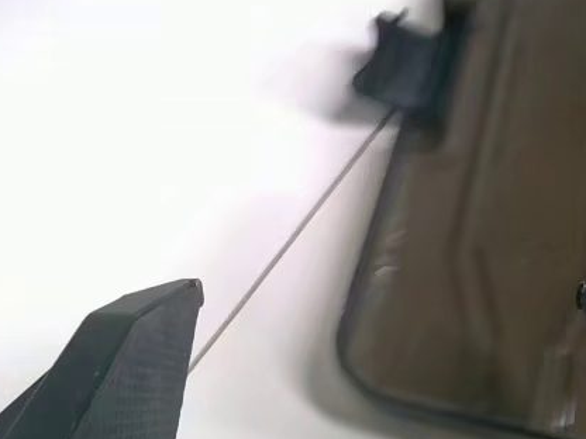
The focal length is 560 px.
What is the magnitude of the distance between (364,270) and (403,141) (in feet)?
0.14

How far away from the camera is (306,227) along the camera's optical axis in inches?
6.22

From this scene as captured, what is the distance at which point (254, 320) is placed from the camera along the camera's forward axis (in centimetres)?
14.5

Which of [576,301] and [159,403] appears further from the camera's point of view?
[576,301]

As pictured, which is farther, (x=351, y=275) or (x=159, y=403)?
(x=351, y=275)

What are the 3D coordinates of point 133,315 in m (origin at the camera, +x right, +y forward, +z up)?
(-0.022, 0.077, -0.013)

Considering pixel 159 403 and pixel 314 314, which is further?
pixel 314 314

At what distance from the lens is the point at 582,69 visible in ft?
0.51

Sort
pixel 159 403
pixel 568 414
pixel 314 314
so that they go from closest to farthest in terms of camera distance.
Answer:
1. pixel 159 403
2. pixel 568 414
3. pixel 314 314

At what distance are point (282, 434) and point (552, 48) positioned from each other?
0.13 m

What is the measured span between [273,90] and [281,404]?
0.351ft

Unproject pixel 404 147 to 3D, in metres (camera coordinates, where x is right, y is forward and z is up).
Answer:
(0.032, 0.155, 0.020)

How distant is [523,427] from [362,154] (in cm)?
9.0

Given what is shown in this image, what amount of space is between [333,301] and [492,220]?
45 millimetres

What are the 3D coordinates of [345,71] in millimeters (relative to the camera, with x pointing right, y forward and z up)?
(18, 188, 50)

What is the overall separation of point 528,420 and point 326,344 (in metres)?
0.05

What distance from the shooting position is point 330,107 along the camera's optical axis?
0.18 metres

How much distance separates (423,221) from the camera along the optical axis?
0.14 meters

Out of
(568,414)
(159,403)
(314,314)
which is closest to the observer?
(159,403)

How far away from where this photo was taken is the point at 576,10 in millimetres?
167

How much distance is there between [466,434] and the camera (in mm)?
115

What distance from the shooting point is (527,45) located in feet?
0.54

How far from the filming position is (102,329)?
0.07 metres
